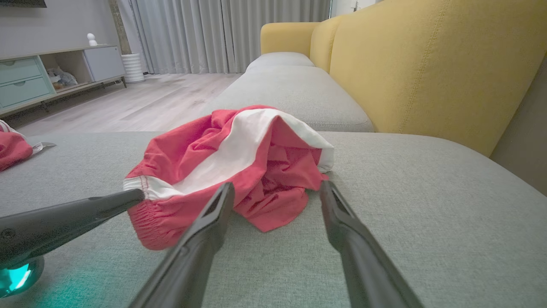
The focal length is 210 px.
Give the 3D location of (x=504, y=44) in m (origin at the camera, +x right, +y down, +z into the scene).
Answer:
(0.505, -0.276, 0.425)

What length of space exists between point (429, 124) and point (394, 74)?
16.7cm

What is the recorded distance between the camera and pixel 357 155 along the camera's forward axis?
1.123 feet

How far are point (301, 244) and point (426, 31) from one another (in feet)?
1.870

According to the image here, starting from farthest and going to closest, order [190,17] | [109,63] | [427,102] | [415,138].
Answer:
[190,17], [109,63], [427,102], [415,138]

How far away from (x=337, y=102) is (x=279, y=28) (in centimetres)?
225.8

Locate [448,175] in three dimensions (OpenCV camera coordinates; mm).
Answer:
(258, 6, 304)

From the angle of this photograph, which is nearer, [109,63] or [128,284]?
[128,284]

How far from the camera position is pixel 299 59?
1.888 meters

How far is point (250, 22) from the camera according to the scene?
3091 millimetres

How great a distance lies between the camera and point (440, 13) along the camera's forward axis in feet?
1.438

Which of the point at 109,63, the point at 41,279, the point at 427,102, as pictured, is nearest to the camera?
the point at 41,279

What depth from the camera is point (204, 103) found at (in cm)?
197.8

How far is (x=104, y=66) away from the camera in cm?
225.3

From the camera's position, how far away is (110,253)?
7.59 inches

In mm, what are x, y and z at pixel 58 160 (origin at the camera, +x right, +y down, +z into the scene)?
(-360, -18, 339)

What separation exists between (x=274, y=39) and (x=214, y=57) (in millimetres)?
1296

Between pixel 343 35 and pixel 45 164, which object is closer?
pixel 45 164

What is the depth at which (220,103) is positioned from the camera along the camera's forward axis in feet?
2.314

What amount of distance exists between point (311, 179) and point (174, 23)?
397.8 centimetres

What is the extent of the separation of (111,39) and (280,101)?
11.087 feet

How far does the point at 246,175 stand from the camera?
0.560ft

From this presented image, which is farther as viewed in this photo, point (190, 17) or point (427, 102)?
point (190, 17)
